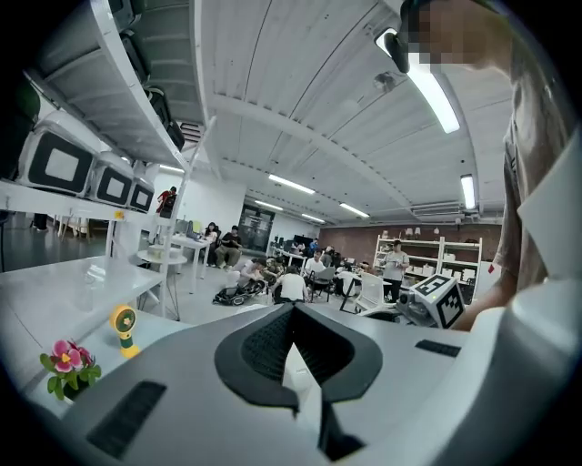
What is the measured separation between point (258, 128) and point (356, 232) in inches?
186.33

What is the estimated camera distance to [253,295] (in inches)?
83.77

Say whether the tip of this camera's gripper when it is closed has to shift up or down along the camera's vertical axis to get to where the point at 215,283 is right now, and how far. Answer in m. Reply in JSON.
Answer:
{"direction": "down", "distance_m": 0.917}

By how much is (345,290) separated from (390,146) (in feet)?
11.007

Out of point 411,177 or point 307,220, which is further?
point 307,220

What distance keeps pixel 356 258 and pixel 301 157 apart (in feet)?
13.316

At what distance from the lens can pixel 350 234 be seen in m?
5.235

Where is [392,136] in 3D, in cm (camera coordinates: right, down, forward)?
(152.4, -147.2, 152.9)

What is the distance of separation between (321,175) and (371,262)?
3.459 m

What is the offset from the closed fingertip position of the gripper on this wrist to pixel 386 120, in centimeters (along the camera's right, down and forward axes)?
(129.6, -159.6, 121.4)

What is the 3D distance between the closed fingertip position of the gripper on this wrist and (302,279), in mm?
1986

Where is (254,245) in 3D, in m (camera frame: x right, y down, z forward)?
(-1.289, 0.411, 4.664)

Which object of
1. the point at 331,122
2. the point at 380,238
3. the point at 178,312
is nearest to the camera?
the point at 178,312

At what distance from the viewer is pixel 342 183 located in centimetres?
339.3

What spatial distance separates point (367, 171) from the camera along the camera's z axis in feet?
8.032

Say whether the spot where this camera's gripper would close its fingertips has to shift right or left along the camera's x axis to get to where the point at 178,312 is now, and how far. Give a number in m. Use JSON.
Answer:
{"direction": "left", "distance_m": 1.308}

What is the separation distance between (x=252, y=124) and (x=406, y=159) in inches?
110.88

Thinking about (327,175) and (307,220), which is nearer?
(327,175)

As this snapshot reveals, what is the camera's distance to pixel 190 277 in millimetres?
2217

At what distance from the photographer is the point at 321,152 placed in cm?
244.4

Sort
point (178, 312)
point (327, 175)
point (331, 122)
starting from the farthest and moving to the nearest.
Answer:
1. point (327, 175)
2. point (331, 122)
3. point (178, 312)

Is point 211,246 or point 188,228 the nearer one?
point 188,228

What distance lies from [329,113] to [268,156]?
1.783 meters

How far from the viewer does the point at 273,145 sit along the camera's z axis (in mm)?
2525

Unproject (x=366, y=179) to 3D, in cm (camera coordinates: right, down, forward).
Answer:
(177.7, -128.0, 290.8)

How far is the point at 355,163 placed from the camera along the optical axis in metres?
2.311

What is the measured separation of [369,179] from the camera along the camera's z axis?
8.260 feet
